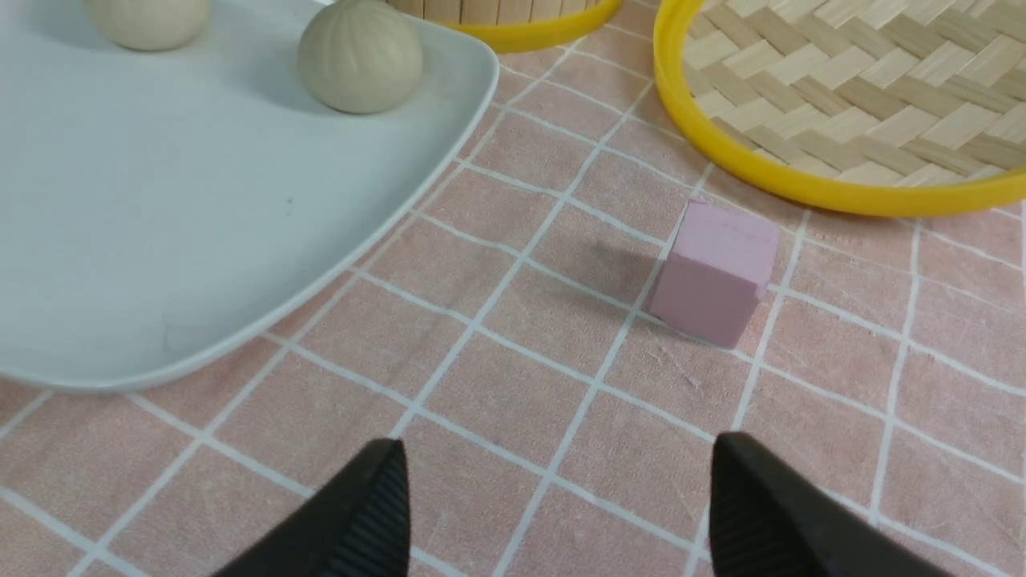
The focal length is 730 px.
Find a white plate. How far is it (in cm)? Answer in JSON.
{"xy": [201, 193], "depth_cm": 27.9}
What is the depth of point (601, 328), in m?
0.267
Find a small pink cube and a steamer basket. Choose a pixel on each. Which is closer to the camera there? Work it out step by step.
Small pink cube: at (717, 269), depth ≈ 24.7 cm
Steamer basket: at (850, 98), depth ≈ 37.0 cm
Depths: 24.7 < 37.0
Closer to the camera: small pink cube
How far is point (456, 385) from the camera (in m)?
0.241
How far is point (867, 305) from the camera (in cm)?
29.2
